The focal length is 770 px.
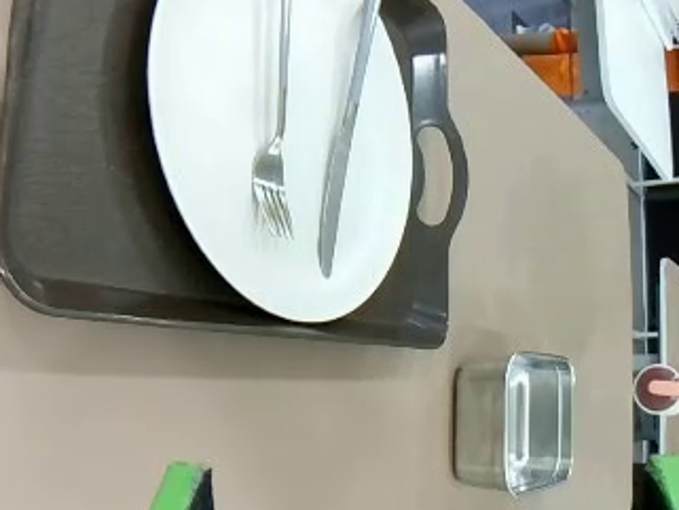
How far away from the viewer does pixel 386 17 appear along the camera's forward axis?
1.923 feet

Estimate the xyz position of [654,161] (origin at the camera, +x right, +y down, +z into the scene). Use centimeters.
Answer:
(66.5, -20.1, 152.7)

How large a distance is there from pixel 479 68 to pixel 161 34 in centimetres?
45.5

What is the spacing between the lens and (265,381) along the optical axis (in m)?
0.459

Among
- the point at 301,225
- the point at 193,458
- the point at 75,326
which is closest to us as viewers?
the point at 75,326

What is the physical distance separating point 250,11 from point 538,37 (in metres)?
2.187

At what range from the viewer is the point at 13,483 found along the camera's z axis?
31.2 cm

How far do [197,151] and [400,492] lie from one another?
317 millimetres

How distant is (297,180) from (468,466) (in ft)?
1.010

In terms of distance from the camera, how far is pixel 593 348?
1.007 metres

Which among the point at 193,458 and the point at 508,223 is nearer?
the point at 193,458

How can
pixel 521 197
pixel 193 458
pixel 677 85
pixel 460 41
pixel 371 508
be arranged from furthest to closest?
pixel 677 85 → pixel 521 197 → pixel 460 41 → pixel 371 508 → pixel 193 458

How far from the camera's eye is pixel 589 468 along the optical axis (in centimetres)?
96.7

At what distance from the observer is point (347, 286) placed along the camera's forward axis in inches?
19.77

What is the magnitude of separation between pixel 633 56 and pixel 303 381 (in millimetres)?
1209

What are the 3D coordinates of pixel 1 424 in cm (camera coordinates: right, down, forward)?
(-15.0, 7.3, 31.1)

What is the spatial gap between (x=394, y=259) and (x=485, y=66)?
32.5 centimetres

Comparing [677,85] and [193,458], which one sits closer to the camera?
[193,458]

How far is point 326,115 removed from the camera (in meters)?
0.503

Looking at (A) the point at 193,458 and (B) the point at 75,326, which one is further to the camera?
(A) the point at 193,458

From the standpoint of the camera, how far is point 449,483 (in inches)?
25.12

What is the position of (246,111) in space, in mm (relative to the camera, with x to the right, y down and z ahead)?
(-55, -83, 438)

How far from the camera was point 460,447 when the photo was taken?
0.640m
